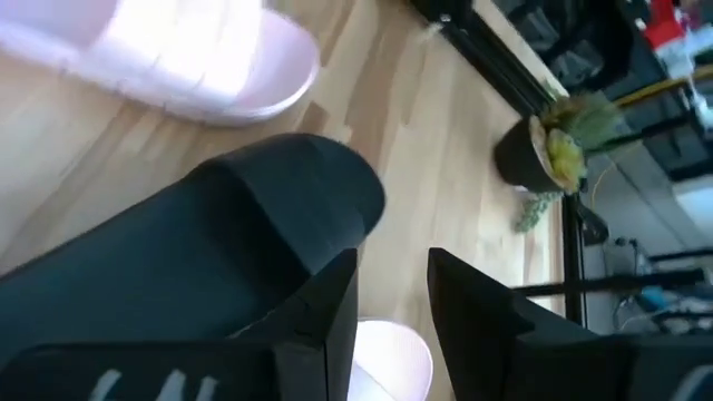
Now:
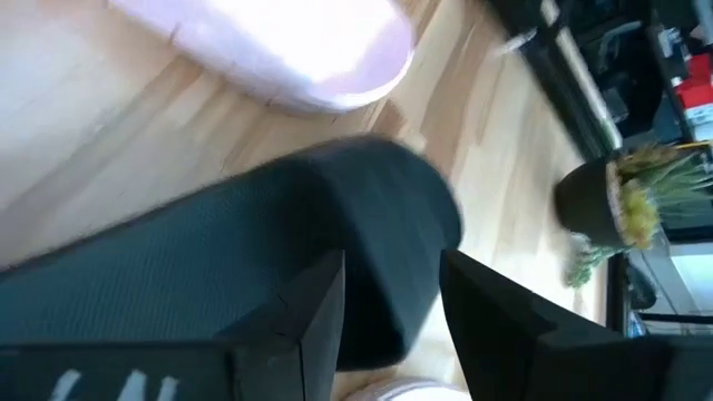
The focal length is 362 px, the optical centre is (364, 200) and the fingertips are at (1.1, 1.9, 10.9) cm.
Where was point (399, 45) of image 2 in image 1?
[305, 58]
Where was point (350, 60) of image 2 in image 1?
[263, 78]
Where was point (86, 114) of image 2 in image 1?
[62, 156]
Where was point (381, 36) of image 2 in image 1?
[288, 53]
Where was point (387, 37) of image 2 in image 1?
[293, 54]
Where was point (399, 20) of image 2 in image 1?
[302, 38]
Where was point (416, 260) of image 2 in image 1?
[329, 235]
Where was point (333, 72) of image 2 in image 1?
[250, 92]
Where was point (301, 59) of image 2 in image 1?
[220, 87]
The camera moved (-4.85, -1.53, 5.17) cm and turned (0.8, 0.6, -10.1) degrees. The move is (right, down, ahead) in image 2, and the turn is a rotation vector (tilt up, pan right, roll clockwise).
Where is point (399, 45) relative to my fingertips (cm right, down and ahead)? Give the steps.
Same point in image 1: (305, 58)
Lens distortion: small
Without the rotation = (305, 58) rotated by (-0.8, -0.6, 10.1) degrees = (327, 55)
Shift in x = 327 − 399 = -72 px
Pixels from centre = 327 − 364 = -37 px
Depth = (focal length × move right − pixels from centre × move ahead) ÷ shift = (362 × (-4.85) − (-37) × 5.17) ÷ (-72) = (-1755.7 − (-191.29)) ÷ (-72) = -1564.41 ÷ (-72) = 21.7 cm
Right of the camera = (x − centre x) × depth ÷ focal length = (399 − 364) × 21.7 ÷ 362 = 2.1 cm
Down from the camera = (y − centre y) × depth ÷ focal length = (45 − 200) × 21.7 ÷ 362 = -9.3 cm
Offset = (right, down, depth) − fingertips = (2.1, -9.3, 21.7) − (1.1, 1.9, 10.9) = (1.0, -11.2, 10.8) cm
Is that point where the fingertips would close? no
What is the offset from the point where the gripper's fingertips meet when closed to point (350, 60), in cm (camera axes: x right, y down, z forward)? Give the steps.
Same point in image 1: (263, 78)
Lens distortion: small
Without the rotation = (263, 78) rotated by (-0.8, -0.6, 10.1) degrees = (282, 67)
Shift in x = 282 − 350 = -68 px
Pixels from centre = 282 − 364 = -82 px
Depth = (focal length × move right − pixels from centre × move ahead) ÷ shift = (362 × (-4.85) − (-82) × 5.17) ÷ (-68) = (-1755.7 − (-423.94)) ÷ (-68) = -1331.76 ÷ (-68) = 19.6 cm
Right of the camera = (x − centre x) × depth ÷ focal length = (350 − 364) × 19.6 ÷ 362 = -0.8 cm
Down from the camera = (y − centre y) × depth ÷ focal length = (60 − 200) × 19.6 ÷ 362 = -7.6 cm
Offset = (right, down, depth) − fingertips = (-0.8, -7.6, 19.6) − (1.1, 1.9, 10.9) = (-1.9, -9.5, 8.7) cm
Is that point where the fingertips would close? no
